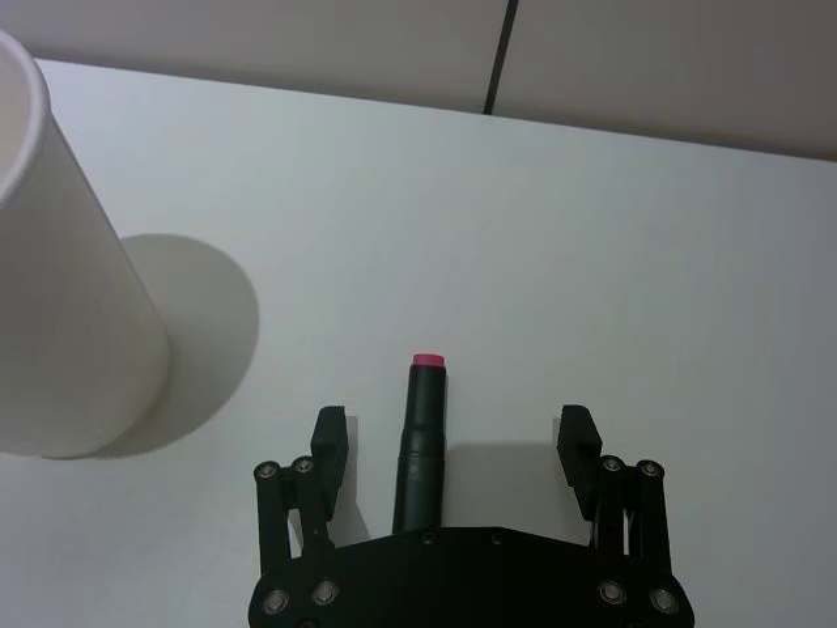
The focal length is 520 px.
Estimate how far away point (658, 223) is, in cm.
24.5
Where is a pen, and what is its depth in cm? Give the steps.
Pixel: (421, 420)
Opposite edges: (400, 443), (445, 446)
Apparent size = √((445 − 400)² + (446 − 443)²) = 45 px
Actual size ≈ 1.5 cm
Depth = focal length × actual size ÷ apparent size = 520 × 1.5 ÷ 45 = 17.3 cm
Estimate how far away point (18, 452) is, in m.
0.161
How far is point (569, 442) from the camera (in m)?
0.160
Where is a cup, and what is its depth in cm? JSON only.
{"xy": [59, 288], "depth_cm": 11.3}
